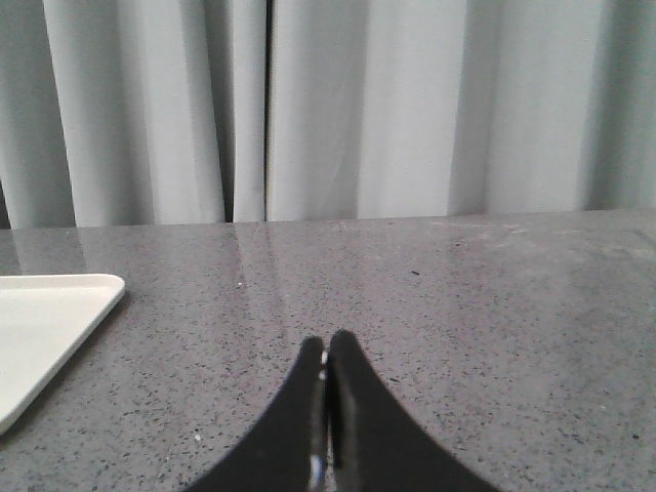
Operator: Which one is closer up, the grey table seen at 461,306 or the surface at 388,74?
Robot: grey table seen at 461,306
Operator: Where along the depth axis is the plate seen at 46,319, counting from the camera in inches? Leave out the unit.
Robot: 15.5
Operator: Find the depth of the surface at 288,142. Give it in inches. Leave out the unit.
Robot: 24.6
